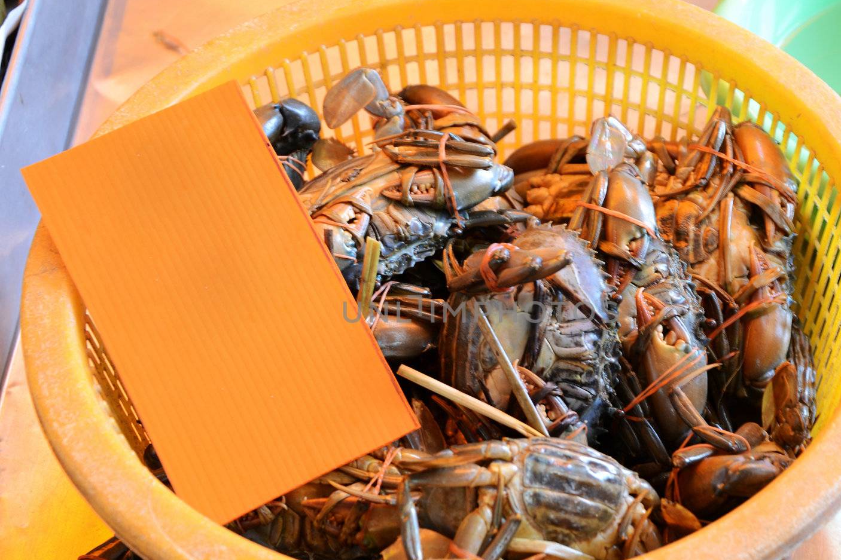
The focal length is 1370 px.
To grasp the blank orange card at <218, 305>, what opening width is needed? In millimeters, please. Best guess: 109 mm.
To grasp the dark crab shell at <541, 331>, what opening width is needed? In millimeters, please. Best guess: 106 mm.
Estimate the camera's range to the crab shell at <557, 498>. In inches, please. Maybe 24.4 in.
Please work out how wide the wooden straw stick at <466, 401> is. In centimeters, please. Around 0.5 cm, I'd say.
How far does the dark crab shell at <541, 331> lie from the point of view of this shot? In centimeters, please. Roughly 68.4 cm from the viewpoint.
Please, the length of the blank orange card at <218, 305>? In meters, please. I'd guess 0.184 m.
